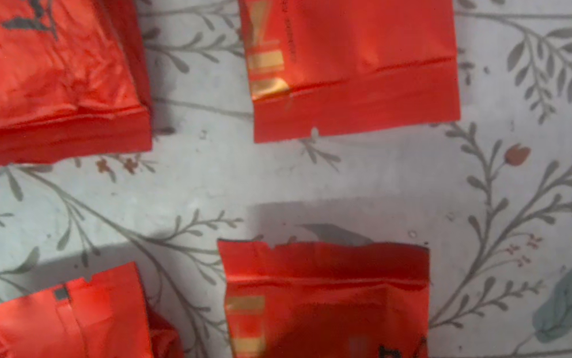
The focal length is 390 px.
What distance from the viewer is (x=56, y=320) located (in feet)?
0.38

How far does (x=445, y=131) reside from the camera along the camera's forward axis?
0.10 metres

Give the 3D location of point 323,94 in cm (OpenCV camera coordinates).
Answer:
(1.1, -2.0, 10.3)

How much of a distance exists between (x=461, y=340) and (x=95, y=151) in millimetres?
111

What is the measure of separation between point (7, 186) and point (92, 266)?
0.03m

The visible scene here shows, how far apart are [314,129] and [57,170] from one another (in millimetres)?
80

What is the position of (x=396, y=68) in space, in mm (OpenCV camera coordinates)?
(28, -26, 97)

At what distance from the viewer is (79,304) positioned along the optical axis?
0.11 metres

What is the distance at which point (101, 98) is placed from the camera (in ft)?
0.38

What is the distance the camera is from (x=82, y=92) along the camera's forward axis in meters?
0.12

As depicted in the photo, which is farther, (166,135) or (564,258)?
(166,135)

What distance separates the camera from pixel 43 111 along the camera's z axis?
0.12 metres

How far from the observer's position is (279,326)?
0.09 m

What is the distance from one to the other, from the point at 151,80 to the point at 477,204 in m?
0.10

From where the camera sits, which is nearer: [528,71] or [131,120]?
[528,71]

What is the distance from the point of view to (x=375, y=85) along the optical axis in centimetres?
9.9

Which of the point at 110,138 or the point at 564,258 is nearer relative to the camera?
the point at 564,258

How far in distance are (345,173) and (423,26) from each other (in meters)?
0.04

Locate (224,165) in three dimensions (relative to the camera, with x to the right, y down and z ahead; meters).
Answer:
(-0.016, -0.003, 0.118)

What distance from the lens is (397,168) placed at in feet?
0.34

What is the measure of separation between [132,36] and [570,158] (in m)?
0.12
